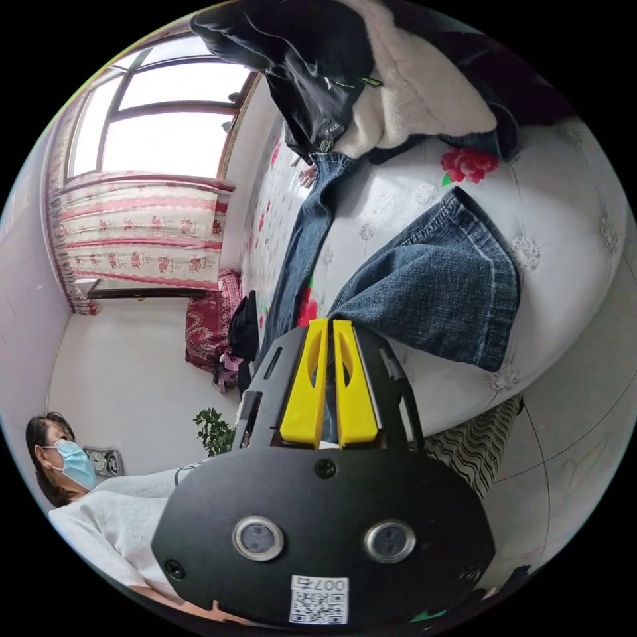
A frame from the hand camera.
Pick the farther one: pixel [175, 429] or pixel [361, 241]. -> pixel [175, 429]
Work out how much farther pixel [162, 288] lies from the camera than pixel [309, 294] does. No need to be exact. Say it as you would aloud. -> one hundred twenty-two centimetres
Tell me whether pixel [233, 301] is closer to the camera than pixel [310, 302]. True or false? -> false
Give me the depth of pixel [350, 177]. No need to be exact. Say it as you would aloud. -> thirty-seven centimetres
Estimate the true distance between pixel [350, 177] and pixel [233, 301]. No need to be exact. Say it as you would aloud. -> one hundred ninety-eight centimetres
Can you estimate how far pixel [309, 294] is from pixel [361, 241]? No need to be exact. Say it as you would aloud. -> twenty-four centimetres
How far does pixel [175, 429] sit from pixel [310, 302]? No need to be exact. Say it as you would aloud. -> two hundred sixteen centimetres
